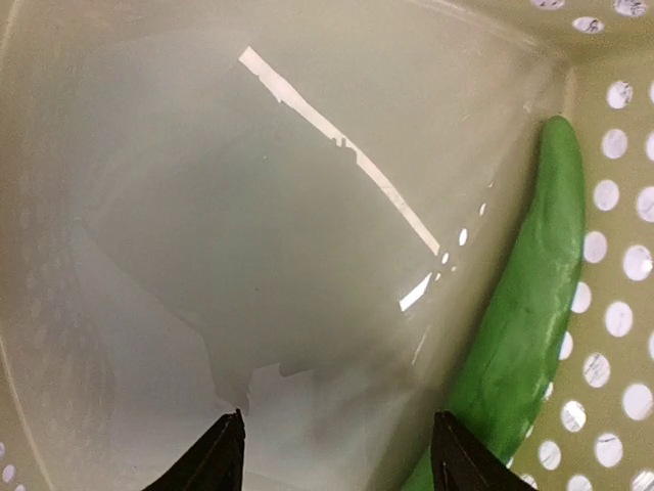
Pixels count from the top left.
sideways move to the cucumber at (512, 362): right: 4.7 cm
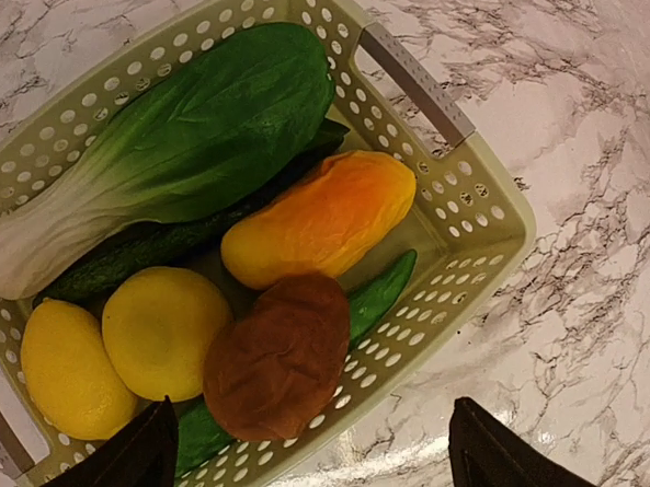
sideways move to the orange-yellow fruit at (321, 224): right: 0.5 cm
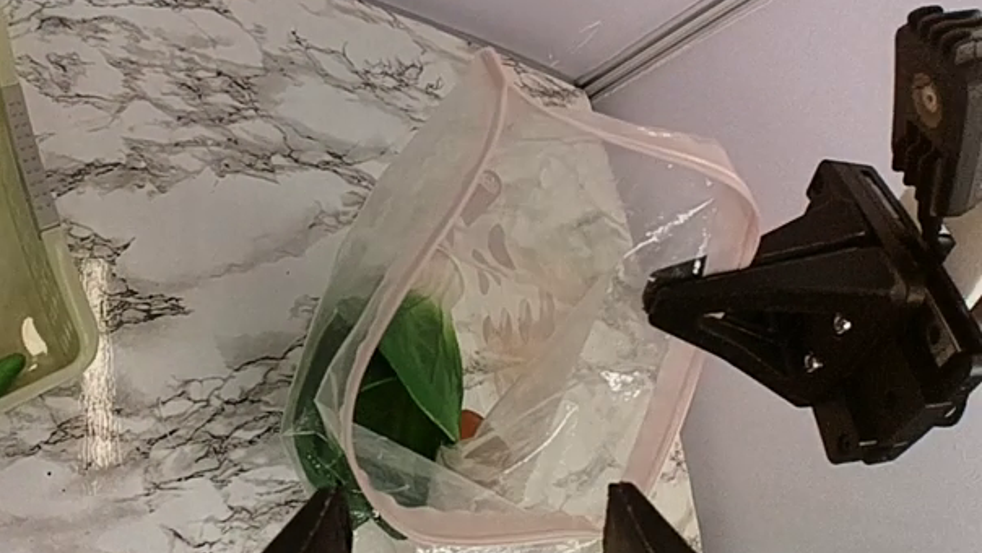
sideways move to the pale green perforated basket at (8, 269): left: 26.3 cm
